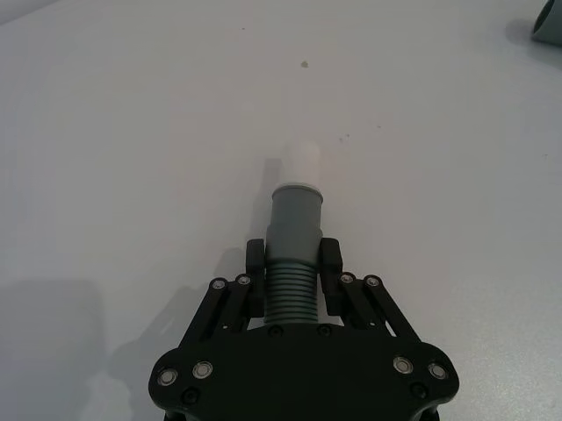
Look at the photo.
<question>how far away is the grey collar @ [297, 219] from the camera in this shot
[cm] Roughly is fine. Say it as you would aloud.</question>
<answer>Seventeen centimetres</answer>
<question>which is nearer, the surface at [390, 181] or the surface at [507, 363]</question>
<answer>The surface at [507, 363]</answer>
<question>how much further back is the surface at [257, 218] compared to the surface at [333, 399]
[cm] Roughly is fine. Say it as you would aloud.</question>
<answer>Ten centimetres</answer>
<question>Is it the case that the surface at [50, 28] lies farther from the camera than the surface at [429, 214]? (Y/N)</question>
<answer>Y</answer>
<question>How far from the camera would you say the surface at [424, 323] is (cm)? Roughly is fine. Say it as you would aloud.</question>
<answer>Sixteen centimetres</answer>
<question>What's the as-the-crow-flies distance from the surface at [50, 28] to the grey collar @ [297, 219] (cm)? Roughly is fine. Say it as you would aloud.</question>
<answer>Twenty-six centimetres</answer>
